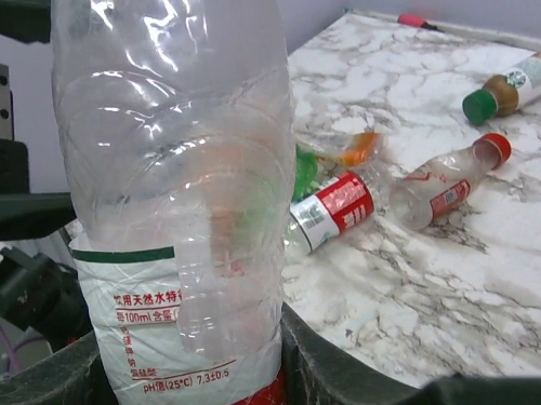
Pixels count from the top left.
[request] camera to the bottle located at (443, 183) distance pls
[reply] About 46.2 cm
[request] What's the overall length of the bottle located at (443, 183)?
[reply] About 15.5 cm
